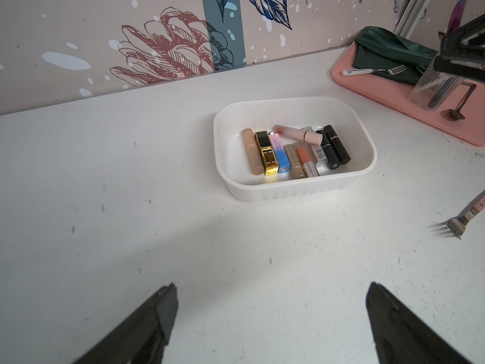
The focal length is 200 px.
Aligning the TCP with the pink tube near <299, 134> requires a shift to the right.
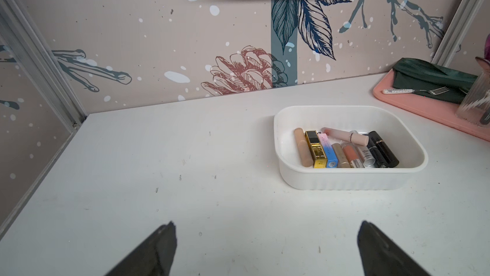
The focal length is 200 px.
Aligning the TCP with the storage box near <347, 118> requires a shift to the right.
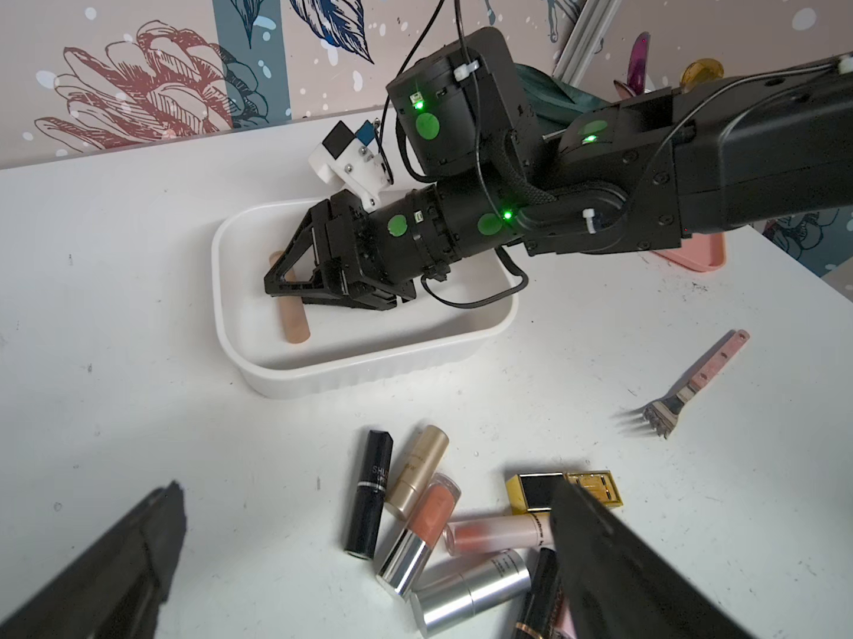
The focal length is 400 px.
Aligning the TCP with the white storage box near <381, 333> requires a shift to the right.
